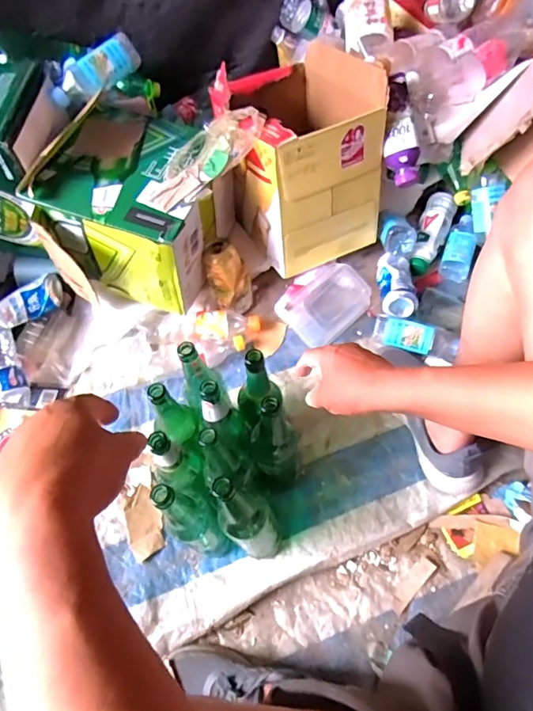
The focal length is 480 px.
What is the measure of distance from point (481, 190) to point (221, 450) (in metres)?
0.703

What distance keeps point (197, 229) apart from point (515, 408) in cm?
59.7

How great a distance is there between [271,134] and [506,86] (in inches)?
16.99

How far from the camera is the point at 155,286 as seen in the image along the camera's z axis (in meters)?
0.838

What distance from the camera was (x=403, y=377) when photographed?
0.464 m

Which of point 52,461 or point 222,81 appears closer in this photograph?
point 52,461

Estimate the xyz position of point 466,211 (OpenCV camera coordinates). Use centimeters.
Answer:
(42.5, -30.6, 101.6)

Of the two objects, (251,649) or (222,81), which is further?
(222,81)

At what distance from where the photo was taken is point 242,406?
2.350 ft

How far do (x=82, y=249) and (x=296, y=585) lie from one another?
2.199ft

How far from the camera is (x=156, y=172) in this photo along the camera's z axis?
814mm

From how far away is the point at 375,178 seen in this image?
864mm

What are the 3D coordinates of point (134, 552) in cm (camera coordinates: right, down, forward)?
(-20.7, 30.7, 74.5)

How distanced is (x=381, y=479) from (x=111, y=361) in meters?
0.555

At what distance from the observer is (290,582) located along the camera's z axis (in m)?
0.739

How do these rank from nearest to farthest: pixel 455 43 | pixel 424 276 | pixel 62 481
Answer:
pixel 62 481 < pixel 455 43 < pixel 424 276

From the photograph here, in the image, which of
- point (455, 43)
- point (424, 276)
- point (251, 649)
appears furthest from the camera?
point (424, 276)

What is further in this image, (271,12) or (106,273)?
(271,12)

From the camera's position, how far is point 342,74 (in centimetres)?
86.3

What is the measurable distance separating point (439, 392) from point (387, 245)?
574 millimetres

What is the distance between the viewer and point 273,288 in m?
1.003

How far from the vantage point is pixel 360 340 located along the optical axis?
3.091ft

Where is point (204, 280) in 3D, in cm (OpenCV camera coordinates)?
(-12.0, -14.5, 92.6)
